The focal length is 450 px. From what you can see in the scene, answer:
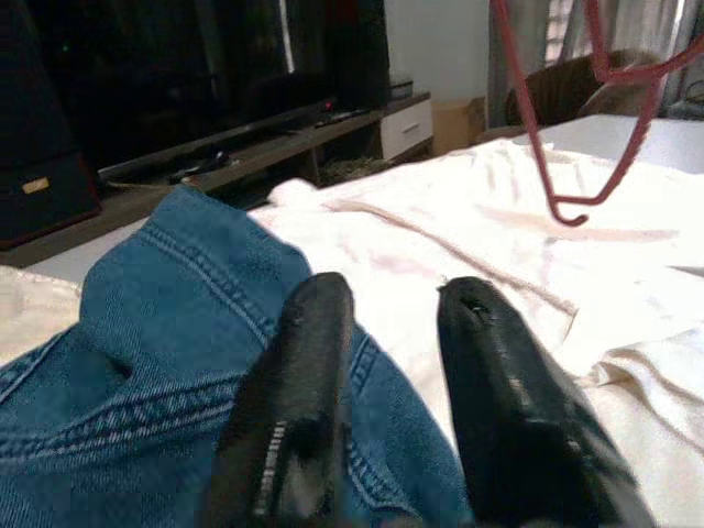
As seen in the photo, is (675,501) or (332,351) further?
(675,501)

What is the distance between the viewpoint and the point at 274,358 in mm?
68

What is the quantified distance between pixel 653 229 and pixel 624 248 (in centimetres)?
4.6

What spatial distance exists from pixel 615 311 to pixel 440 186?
1.208 ft

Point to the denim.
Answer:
[165, 353]

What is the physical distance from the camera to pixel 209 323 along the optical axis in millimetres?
142

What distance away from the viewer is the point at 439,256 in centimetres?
39.4

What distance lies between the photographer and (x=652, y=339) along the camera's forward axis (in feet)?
0.80

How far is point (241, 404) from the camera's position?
64mm

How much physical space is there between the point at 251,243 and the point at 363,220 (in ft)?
0.96

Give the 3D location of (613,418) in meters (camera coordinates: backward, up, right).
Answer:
(-0.209, -0.073, 0.121)

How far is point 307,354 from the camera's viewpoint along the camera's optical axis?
6.8 cm

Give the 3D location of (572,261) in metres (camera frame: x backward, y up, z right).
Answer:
(-0.344, 0.002, 0.167)

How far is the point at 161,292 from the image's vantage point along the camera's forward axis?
0.492 ft

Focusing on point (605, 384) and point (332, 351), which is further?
point (605, 384)

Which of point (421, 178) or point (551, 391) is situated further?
point (421, 178)

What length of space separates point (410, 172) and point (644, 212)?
360 mm

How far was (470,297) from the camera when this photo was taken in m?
0.08
